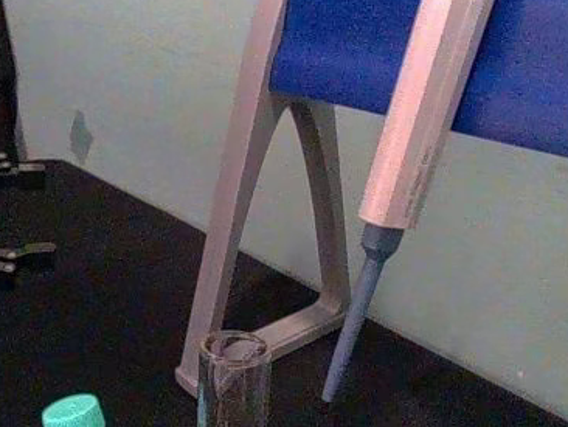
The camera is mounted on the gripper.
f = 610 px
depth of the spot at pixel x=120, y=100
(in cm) 72.6 cm.
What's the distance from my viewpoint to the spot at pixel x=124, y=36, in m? 0.684 m.
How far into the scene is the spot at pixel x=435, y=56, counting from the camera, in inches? 10.3 in.
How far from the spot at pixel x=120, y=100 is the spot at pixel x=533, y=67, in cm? 55.4 cm.
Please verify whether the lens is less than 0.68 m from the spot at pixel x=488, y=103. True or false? True.
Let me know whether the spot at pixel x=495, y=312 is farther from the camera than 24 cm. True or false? True.
